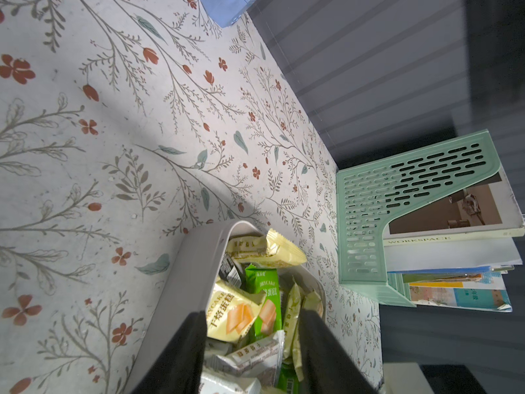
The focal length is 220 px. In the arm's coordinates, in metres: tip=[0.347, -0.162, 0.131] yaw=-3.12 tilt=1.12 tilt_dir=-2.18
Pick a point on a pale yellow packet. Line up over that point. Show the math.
Pale yellow packet: pixel (233, 308)
Going straight down, the gripper lands at: (131, 306)
Error right in the image: about 0.071 m
Error up in the image: about -0.005 m
Image right, in the arm's axes = (cos(yaw), sin(yaw)) = (cos(-3.12), sin(-3.12)) = (-1.000, -0.022)
Image up, in the arm's axes = (-sin(yaw), cos(yaw)) = (0.022, -1.000)
Move = error right * image right + error up * image up = 0.071 * (-1.000, -0.022) + (-0.005) * (0.022, -1.000) = (-0.071, 0.003) m
Goal = tip + move = (0.347, -0.162) + (-0.071, 0.003) = (0.276, -0.159) m
Distance to move = sqrt((-0.071)^2 + 0.003^2) = 0.071 m
Lined up before the move (within 0.02 m)? 0.071 >= 0.02, so no
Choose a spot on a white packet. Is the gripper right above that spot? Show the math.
White packet: pixel (255, 361)
Going straight down, the gripper lands at: (131, 306)
Error right in the image: about 0.095 m
Error up in the image: about -0.045 m
Image right, in the arm's axes = (cos(yaw), sin(yaw)) = (cos(-3.12), sin(-3.12)) = (-1.000, -0.022)
Image up, in the arm's axes = (-sin(yaw), cos(yaw)) = (0.022, -1.000)
Move = error right * image right + error up * image up = 0.095 * (-1.000, -0.022) + (-0.045) * (0.022, -1.000) = (-0.096, 0.043) m
Goal = tip + move = (0.347, -0.162) + (-0.096, 0.043) = (0.251, -0.119) m
Distance to move = sqrt((-0.096)^2 + 0.043^2) = 0.105 m
Lined up (within 0.02 m)? 0.105 >= 0.02, so no
